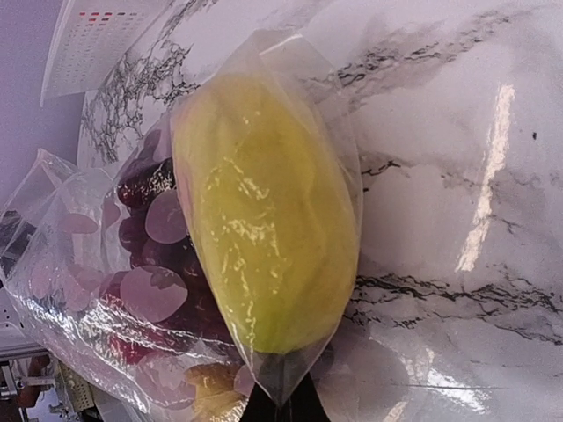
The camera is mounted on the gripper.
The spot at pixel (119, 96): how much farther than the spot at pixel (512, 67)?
The gap is 27.9 cm.
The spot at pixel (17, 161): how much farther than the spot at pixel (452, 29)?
The gap is 45.0 cm.
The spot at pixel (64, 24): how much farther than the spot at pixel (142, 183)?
The gap is 5.3 cm.
